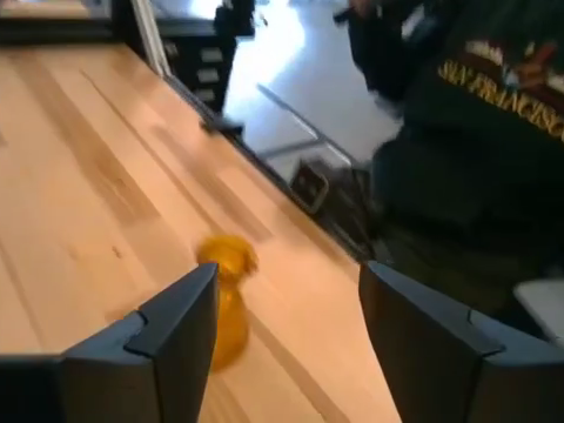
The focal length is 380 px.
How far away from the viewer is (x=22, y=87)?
46.4cm

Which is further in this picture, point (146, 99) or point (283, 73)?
point (283, 73)

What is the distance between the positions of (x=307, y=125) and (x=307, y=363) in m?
2.154

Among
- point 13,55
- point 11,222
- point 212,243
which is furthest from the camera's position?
point 13,55

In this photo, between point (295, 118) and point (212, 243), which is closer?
point (212, 243)

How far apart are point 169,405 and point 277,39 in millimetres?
3613

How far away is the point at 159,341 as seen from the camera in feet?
0.200

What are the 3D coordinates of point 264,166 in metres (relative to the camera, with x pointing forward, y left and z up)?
(0.491, 0.023, 0.058)

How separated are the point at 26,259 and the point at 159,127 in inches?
9.68

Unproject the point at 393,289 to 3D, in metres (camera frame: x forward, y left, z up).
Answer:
(0.087, -0.025, -0.018)

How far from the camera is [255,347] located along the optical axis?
30.3 centimetres

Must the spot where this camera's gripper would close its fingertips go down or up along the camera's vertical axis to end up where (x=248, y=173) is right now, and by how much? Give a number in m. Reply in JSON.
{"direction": "up", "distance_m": 0.067}

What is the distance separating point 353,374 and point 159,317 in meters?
0.279

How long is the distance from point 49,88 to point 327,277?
0.428 meters

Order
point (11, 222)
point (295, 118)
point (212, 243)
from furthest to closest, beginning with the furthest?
point (295, 118), point (11, 222), point (212, 243)

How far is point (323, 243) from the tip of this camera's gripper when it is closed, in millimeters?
309

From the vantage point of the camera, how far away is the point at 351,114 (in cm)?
262.7

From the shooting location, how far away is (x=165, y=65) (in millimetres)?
598

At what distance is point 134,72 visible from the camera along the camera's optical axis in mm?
576

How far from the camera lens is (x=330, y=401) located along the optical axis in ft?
0.949

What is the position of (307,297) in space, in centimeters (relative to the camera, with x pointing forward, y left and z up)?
(35.5, -2.3, -8.0)

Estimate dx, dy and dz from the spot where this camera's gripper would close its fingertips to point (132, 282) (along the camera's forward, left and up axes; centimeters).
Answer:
(20.1, 12.9, -4.0)

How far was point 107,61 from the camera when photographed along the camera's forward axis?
1.890 feet

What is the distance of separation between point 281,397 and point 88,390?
0.269 metres

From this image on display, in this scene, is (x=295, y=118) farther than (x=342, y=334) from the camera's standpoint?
Yes

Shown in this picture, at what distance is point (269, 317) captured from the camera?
32.7 cm

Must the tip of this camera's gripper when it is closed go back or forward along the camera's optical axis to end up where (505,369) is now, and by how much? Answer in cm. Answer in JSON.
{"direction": "back", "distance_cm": 5.5}
